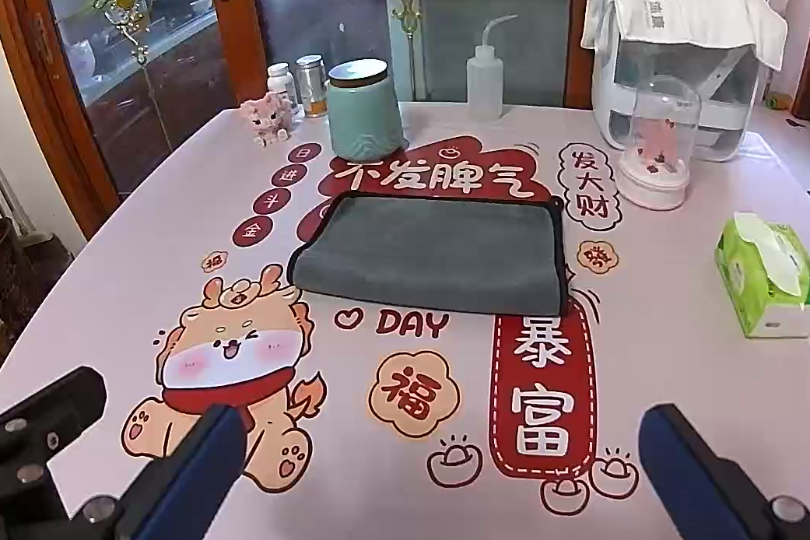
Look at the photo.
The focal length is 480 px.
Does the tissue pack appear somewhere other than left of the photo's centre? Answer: yes
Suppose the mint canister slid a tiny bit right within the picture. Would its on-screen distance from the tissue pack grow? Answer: no
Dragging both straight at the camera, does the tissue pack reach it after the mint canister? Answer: no
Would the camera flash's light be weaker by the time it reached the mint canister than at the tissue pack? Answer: yes
